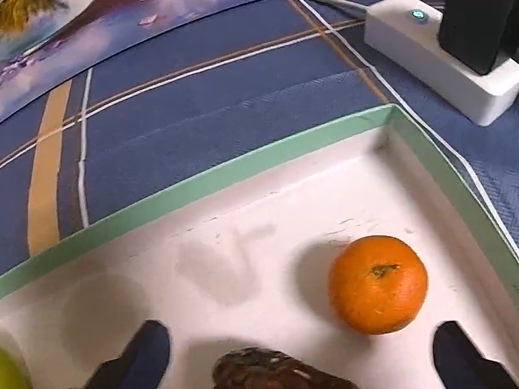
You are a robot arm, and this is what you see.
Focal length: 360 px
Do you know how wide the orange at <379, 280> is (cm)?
About 4 centimeters across.
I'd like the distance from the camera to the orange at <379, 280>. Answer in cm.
The depth is 12 centimeters.
